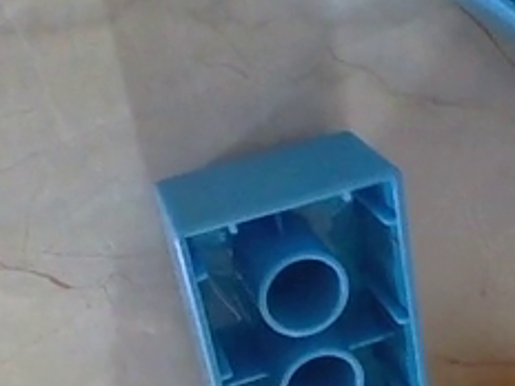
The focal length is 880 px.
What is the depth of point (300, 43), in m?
0.13
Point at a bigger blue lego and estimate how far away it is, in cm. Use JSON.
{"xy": [287, 236], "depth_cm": 12.0}
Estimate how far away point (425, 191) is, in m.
0.15
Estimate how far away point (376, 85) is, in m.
0.14
